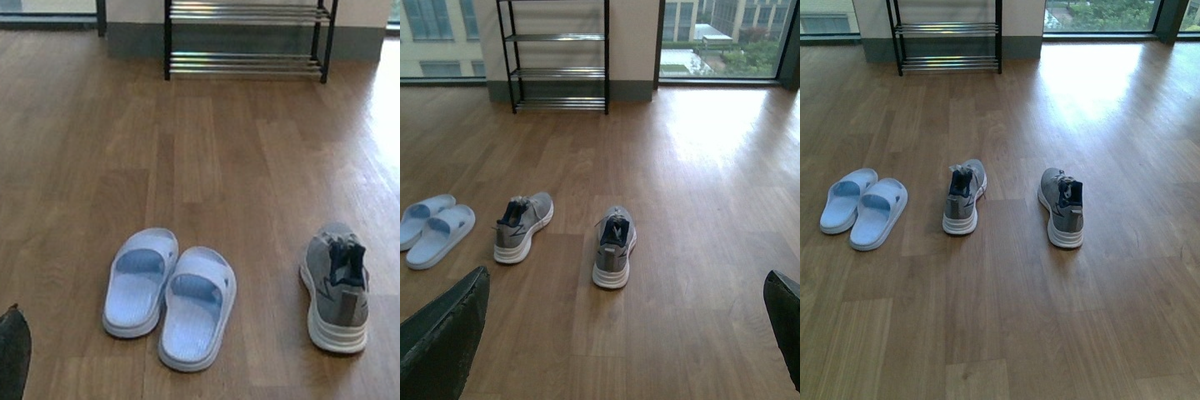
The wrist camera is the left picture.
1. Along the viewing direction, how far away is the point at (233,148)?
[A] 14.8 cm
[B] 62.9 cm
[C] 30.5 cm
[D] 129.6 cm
D
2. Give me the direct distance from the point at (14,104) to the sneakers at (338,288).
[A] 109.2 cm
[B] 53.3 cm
A
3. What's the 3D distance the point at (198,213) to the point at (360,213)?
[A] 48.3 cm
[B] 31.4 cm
B
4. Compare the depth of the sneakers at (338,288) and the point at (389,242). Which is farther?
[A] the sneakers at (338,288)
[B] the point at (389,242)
B
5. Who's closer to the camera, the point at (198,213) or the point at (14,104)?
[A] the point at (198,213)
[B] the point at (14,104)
A
